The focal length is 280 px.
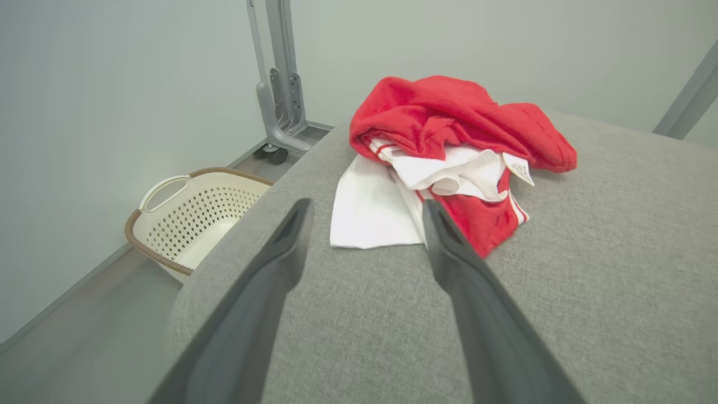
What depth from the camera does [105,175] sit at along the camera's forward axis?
1.559ft

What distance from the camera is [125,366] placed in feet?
1.488

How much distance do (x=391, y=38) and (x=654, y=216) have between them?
66.1 centimetres

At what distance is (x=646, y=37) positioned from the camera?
1.665ft

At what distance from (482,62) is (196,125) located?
2.260 ft

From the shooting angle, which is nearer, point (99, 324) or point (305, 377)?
point (305, 377)

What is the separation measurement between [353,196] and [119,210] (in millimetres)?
530

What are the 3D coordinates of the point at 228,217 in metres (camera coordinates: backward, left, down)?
(-0.693, 0.327, 0.063)

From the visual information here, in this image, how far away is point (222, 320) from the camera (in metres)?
0.060

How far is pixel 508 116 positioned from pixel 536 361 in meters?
0.243

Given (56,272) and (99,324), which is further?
(99,324)

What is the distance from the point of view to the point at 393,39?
2.307 ft

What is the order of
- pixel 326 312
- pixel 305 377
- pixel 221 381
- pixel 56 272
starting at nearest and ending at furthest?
1. pixel 221 381
2. pixel 305 377
3. pixel 326 312
4. pixel 56 272

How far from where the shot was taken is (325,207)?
247mm

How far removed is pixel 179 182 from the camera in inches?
23.63

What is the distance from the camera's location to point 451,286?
7.9 cm

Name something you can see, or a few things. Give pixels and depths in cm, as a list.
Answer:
- garment [449,152]: 24.4 cm
- basket [190,222]: 62.6 cm

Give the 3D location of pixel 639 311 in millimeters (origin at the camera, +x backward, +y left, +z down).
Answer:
(-168, -184, 77)
